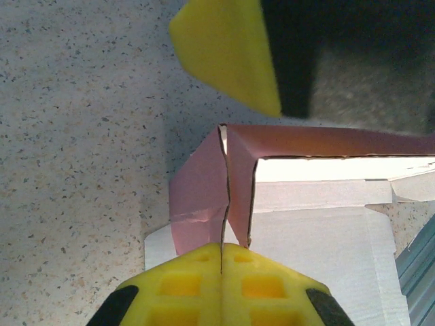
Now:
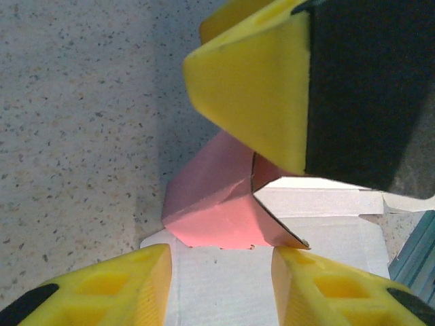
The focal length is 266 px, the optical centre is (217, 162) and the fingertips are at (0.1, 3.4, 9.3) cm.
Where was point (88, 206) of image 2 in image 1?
[98, 204]
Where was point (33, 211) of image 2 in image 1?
[51, 210]
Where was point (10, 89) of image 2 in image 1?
[26, 101]
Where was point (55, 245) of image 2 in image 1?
[71, 239]
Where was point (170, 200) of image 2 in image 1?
[172, 199]
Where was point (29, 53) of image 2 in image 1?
[41, 66]
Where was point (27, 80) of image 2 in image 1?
[40, 91]
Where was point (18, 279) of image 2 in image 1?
[42, 268]
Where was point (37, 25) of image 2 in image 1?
[47, 38]
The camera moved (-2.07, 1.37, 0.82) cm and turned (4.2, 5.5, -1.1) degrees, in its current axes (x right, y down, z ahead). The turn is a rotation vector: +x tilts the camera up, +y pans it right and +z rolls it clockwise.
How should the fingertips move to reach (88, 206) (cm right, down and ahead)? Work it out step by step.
Same point in image 1: (98, 204)
Lens distortion: small
Without the rotation = (98, 204) rotated by (-4.2, -5.5, 1.1) degrees = (63, 224)
Shift in x = 63 − 88 = -25 px
Pixels from centre = 63 − 217 = -154 px
Depth = (focal length × move right − pixels from centre × move ahead) / shift = (266 × (-2.07) − (-154) × 0.82) / (-25) = (-550.62 − (-126.28)) / (-25) = -424.34 / (-25) = 17.0 cm
Right of the camera = (x − centre x) × depth / focal length = (88 − 217) × 17.0 / 266 = -8.2 cm
Down from the camera = (y − centre y) × depth / focal length = (206 − 162) × 17.0 / 266 = 2.8 cm
Offset = (right, down, depth) − fingertips = (-8.2, 2.8, 17.0) − (0.1, 3.4, 9.3) = (-8.3, -0.6, 7.7) cm
Would closing now pinch that exact spot? no
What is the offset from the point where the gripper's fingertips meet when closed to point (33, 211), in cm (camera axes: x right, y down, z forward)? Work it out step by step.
Same point in image 1: (51, 210)
Lens distortion: small
Without the rotation = (51, 210) rotated by (-4.2, -5.5, 1.1) degrees = (9, 231)
Shift in x = 9 − 33 = -24 px
Pixels from centre = 9 − 217 = -208 px
Depth = (focal length × move right − pixels from centre × move ahead) / shift = (266 × (-2.07) − (-208) × 0.82) / (-24) = (-550.62 − (-170.56)) / (-24) = -380.06 / (-24) = 15.8 cm
Right of the camera ≈ -11.1 cm
Down from the camera ≈ 3.0 cm
Offset = (right, down, depth) − fingertips = (-11.1, 3.0, 15.8) − (0.1, 3.4, 9.3) = (-11.2, -0.4, 6.5) cm
Would closing now pinch that exact spot? no
